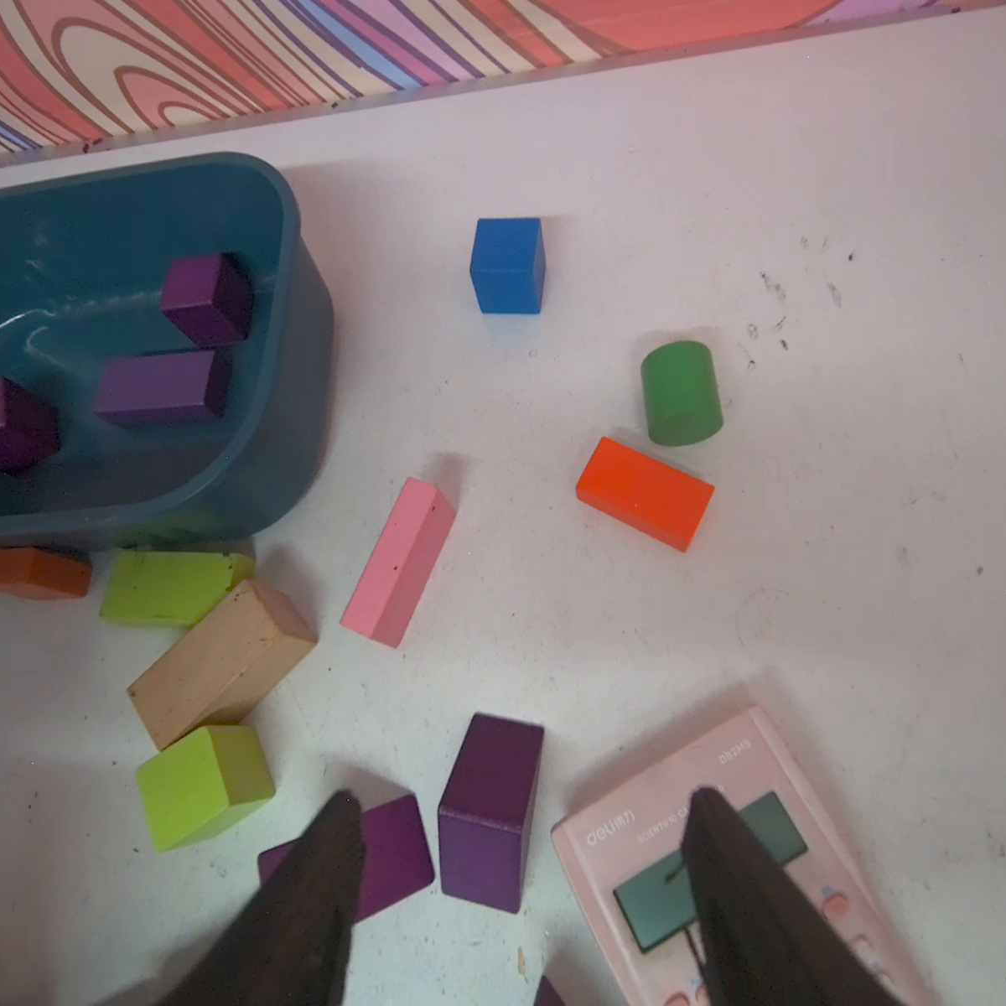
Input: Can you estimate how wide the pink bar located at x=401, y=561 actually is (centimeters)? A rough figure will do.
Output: 3 centimeters
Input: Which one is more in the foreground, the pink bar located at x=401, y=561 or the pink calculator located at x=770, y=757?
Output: The pink calculator
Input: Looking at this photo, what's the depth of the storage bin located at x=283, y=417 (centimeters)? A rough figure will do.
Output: 23 centimeters
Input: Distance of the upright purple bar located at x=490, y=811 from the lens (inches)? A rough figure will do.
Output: 7 inches
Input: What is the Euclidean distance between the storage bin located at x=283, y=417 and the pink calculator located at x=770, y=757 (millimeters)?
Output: 215 millimeters
